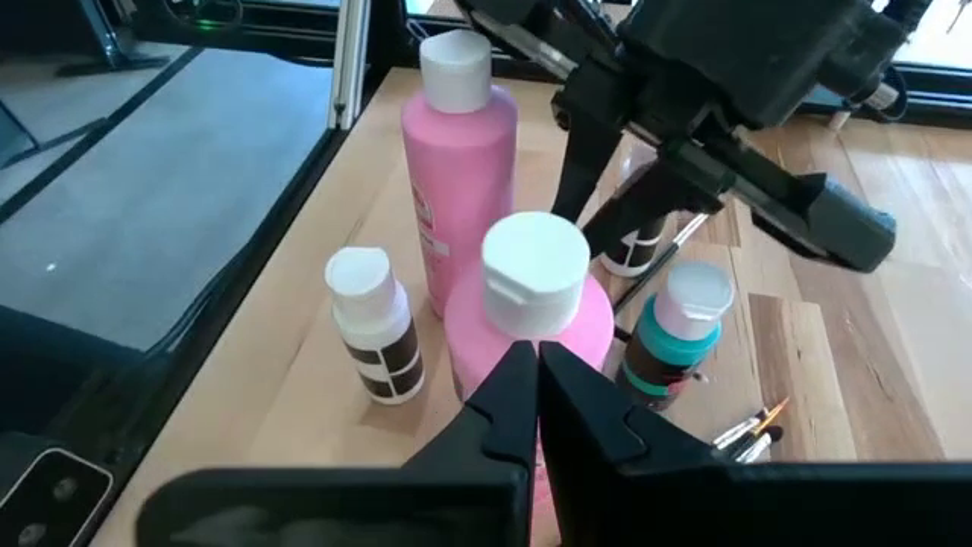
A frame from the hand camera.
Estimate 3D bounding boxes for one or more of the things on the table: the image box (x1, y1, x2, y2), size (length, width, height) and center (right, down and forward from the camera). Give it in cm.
small white bottle: [325, 248, 424, 404], [3.0, 2.8, 10.0], [-4.8, 3.3, 23.8] cm

